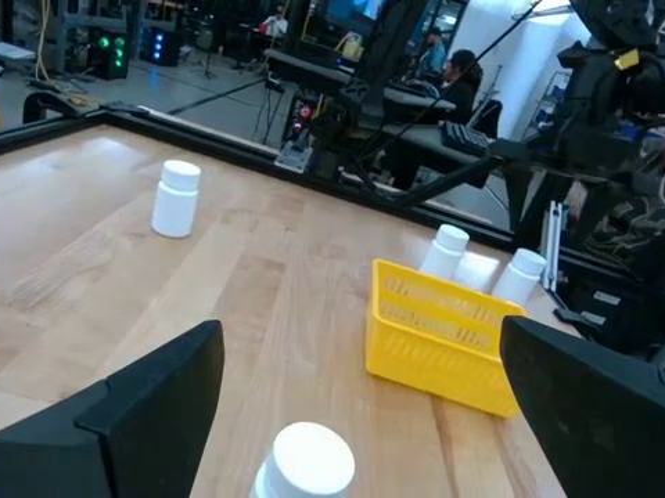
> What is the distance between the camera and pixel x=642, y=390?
6.8 cm.
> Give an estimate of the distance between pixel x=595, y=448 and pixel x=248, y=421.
23.1 cm.
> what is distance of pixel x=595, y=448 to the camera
7.7 cm.
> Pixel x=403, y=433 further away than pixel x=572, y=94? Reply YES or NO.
NO.
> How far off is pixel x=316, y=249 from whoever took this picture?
51.2 cm.
